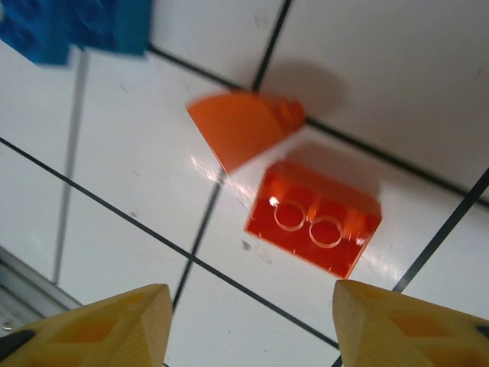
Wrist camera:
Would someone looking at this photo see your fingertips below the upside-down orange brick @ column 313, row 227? Yes
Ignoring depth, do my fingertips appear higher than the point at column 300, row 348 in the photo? Yes
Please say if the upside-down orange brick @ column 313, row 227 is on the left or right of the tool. Right
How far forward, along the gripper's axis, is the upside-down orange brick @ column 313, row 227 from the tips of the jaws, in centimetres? About 3 cm
